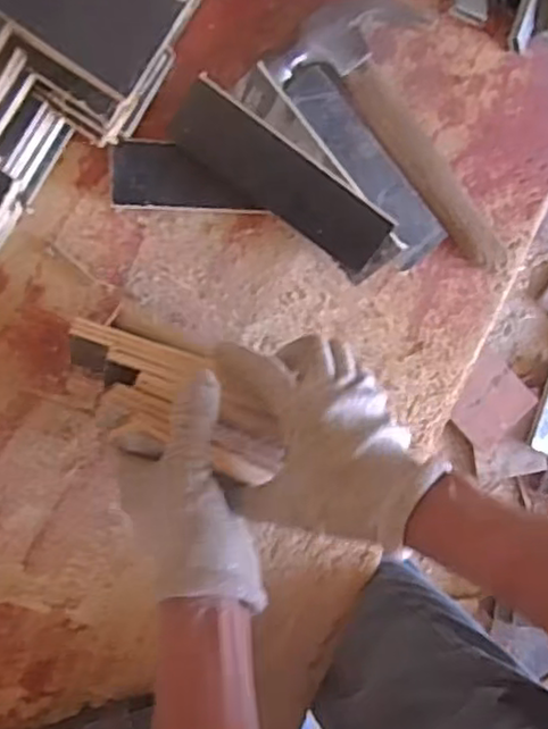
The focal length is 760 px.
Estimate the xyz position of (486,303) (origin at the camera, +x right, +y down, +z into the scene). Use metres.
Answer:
(0.177, -0.051, 0.624)

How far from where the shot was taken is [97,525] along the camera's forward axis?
58.0 cm

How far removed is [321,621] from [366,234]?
321mm

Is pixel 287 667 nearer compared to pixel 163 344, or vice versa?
pixel 163 344

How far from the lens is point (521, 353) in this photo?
132.6 centimetres

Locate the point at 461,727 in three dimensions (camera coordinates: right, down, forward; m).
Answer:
(0.118, 0.228, 0.477)

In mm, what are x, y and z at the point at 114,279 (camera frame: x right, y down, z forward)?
(-116, -62, 556)

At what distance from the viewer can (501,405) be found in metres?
1.29

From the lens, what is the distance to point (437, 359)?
2.028 feet

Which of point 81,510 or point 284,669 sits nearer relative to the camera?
point 81,510

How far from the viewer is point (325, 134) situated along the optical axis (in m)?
0.55

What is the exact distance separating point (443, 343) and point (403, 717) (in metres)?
0.28

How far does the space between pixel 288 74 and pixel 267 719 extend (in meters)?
0.52

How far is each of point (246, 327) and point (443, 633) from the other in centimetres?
26.8

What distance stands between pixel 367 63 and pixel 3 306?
0.32 m

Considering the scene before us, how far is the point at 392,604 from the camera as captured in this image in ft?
1.96

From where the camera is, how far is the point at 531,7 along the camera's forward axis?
58.0 cm

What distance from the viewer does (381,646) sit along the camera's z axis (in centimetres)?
57.6

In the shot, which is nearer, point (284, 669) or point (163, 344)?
point (163, 344)

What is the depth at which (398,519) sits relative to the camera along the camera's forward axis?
432mm

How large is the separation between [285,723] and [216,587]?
0.943ft

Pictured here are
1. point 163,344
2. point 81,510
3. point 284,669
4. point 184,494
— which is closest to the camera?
point 184,494

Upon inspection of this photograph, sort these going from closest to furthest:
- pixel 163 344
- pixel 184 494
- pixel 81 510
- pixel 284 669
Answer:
pixel 184 494 < pixel 163 344 < pixel 81 510 < pixel 284 669
